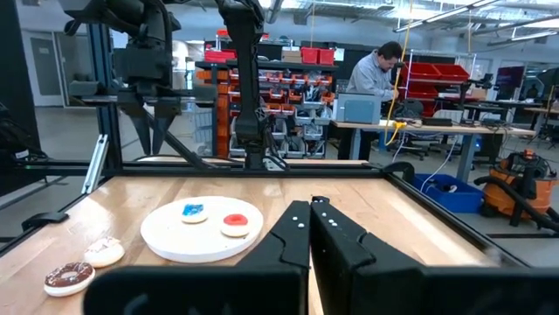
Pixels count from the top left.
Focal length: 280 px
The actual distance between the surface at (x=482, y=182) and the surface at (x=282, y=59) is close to 2.1 metres.
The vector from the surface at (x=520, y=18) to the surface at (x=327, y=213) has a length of 6.3 metres.
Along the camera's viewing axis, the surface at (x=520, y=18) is 4.6 metres out.
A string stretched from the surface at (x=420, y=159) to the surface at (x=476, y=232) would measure 3.4 metres.
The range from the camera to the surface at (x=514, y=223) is 2.2 metres.
